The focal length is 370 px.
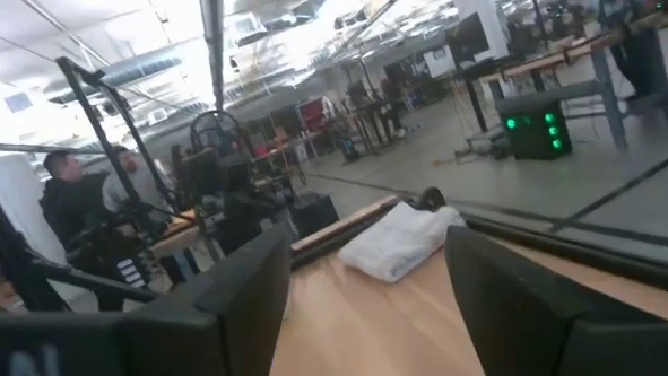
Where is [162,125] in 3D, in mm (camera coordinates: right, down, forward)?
(-1979, -716, 4238)

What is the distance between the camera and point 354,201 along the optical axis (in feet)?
12.98

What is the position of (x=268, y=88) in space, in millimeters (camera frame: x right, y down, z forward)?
(-867, -1315, 4876)

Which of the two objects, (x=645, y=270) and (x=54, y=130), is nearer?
(x=645, y=270)

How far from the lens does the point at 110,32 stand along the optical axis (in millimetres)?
3370

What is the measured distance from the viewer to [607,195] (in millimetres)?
2249

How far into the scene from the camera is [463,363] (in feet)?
1.16

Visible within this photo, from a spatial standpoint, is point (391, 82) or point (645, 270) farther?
point (391, 82)

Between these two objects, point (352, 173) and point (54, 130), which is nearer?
point (54, 130)

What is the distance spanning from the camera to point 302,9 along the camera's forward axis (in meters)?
4.78

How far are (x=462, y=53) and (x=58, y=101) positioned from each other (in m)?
4.34

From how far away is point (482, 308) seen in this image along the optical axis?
8.4 centimetres

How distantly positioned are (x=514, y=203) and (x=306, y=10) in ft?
11.88

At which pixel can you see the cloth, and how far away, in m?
(398, 242), 0.599 m

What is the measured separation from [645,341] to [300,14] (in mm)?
5280

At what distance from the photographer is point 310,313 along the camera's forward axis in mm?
576

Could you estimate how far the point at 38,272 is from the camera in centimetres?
66.0

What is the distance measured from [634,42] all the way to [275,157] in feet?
12.95
